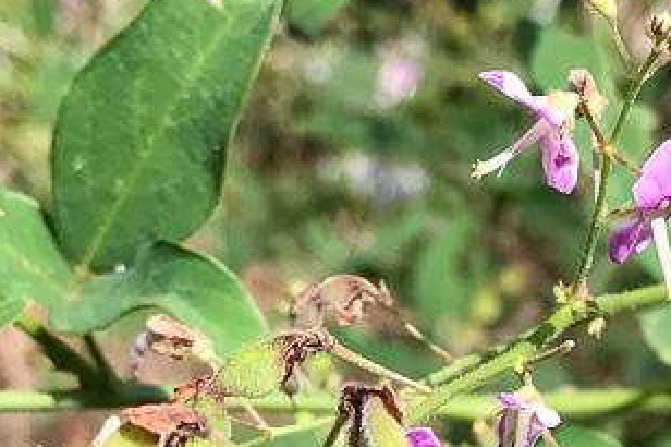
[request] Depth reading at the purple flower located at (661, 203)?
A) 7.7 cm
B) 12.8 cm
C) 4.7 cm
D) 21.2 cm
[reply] B)
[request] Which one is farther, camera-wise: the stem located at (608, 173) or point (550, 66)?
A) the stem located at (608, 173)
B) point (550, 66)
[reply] B)
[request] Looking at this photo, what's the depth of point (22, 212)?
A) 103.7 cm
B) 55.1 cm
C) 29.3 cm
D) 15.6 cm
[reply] D)
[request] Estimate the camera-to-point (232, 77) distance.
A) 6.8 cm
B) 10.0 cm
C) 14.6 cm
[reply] C)
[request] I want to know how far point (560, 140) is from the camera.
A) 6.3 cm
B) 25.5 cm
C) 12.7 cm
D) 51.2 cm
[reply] C)
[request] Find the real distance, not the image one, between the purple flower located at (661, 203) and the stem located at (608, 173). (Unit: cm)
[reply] 0.5 cm
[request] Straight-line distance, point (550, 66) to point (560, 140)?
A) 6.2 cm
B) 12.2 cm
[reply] A)
